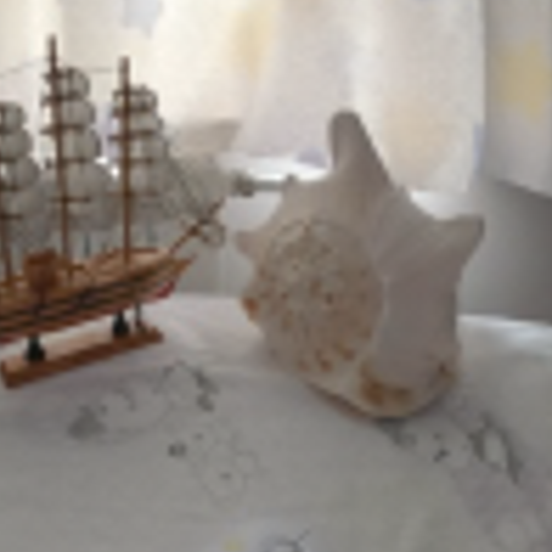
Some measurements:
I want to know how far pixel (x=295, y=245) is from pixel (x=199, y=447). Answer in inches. 6.1 in
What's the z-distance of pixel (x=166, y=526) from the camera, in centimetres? 21.7 cm
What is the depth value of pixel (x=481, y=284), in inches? 30.3 in
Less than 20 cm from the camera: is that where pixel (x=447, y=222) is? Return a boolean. false
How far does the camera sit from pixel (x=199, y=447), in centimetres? 27.7 cm
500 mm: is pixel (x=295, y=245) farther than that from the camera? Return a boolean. false
